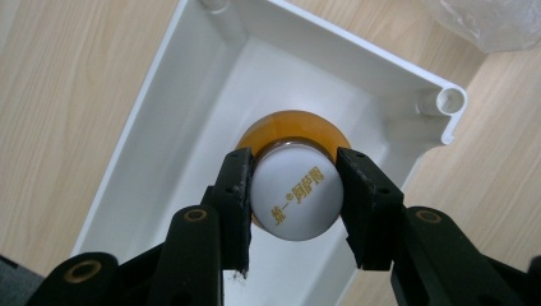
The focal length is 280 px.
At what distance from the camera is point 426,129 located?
193mm

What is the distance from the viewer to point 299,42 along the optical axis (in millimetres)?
214

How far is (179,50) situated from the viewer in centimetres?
19.5

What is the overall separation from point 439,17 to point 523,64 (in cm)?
12.3

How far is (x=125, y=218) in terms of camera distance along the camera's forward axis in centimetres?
23.8

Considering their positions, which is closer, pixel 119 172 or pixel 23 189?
pixel 119 172

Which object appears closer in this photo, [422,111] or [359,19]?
[422,111]

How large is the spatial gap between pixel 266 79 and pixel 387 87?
0.344 ft

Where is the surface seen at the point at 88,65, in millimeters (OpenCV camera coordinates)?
(-176, -85, 266)

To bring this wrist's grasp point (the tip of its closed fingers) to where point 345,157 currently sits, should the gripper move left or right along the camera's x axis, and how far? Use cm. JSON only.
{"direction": "right", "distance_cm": 1.7}

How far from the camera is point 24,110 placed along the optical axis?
27.5 centimetres

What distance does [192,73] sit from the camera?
228 mm

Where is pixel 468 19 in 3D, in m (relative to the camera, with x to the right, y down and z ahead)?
(0.128, -0.086, 0.178)

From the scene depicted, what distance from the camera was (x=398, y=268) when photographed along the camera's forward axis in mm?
73

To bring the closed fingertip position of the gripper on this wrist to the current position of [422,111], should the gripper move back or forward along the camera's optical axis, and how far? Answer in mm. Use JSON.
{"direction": "forward", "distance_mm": 78}

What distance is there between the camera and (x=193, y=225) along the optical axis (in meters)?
0.067

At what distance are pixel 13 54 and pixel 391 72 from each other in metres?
0.346

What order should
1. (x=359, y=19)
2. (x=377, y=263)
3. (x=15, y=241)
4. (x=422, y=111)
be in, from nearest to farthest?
(x=377, y=263) → (x=422, y=111) → (x=359, y=19) → (x=15, y=241)

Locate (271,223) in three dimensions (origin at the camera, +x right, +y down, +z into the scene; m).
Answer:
(0.000, 0.023, 0.090)

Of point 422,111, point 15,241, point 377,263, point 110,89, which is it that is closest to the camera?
point 377,263

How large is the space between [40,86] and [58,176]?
91 mm

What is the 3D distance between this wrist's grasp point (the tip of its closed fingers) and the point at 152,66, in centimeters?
12.8

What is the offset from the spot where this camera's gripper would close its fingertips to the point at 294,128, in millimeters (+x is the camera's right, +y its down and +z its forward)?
(1, -18, 8)

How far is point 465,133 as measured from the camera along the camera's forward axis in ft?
0.820

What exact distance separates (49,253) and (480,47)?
43.0 centimetres

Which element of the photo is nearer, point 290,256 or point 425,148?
point 425,148

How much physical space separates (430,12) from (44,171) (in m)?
0.371
